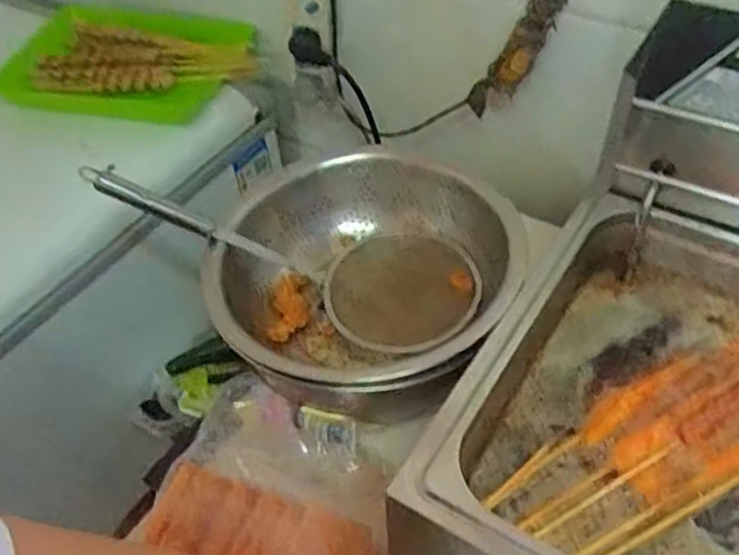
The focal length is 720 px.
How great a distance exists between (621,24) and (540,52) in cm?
8.5

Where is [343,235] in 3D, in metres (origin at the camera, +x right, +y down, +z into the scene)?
(-0.025, -0.041, 0.713)

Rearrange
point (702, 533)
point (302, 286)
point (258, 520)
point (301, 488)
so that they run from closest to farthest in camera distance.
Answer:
point (702, 533)
point (258, 520)
point (301, 488)
point (302, 286)

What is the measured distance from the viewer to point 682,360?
56.6 centimetres

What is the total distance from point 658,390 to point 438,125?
42.3cm

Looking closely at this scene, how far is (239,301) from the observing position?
67.8cm

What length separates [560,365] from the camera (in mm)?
583

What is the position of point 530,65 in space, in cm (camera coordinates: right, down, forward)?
(16.8, -22.1, 74.6)

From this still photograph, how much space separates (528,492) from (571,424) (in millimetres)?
66

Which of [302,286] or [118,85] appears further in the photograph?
[118,85]

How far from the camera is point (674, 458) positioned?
1.682 feet

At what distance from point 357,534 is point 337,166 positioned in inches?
13.68

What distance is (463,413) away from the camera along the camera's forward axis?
47.2 cm

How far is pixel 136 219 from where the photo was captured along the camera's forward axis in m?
0.835

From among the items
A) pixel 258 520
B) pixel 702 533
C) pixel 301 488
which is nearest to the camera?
pixel 702 533

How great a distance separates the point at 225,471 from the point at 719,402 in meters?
0.391

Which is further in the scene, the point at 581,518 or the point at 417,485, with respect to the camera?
the point at 581,518

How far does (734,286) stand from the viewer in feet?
1.937

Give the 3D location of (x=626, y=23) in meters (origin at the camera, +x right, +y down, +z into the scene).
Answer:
(0.261, -0.258, 0.727)

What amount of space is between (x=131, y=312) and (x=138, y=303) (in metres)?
0.016

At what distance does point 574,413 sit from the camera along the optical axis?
54.6cm

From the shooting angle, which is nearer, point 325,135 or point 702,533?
point 702,533

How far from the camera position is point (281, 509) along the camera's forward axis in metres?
0.532
